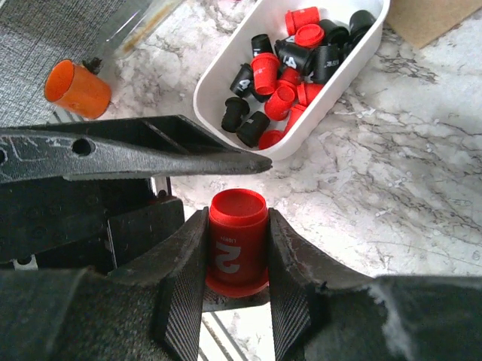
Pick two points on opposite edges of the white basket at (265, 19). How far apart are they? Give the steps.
Real size ≈ 16.2 cm
Edge pixels: (242, 21), (340, 96)
Size in pixels = √((340 - 242)² + (96 - 21)²) = 123 px
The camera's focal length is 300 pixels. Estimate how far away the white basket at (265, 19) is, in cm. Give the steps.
Distance from the camera = focal length · real size / size in pixels = 300 · 16.2 / 123 = 39.5 cm
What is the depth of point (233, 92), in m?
0.440
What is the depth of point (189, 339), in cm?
6.7
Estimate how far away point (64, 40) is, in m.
0.609
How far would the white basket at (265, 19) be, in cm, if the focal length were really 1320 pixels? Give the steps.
Distance from the camera = focal length · real size / size in pixels = 1320 · 16.2 / 123 = 173.9 cm
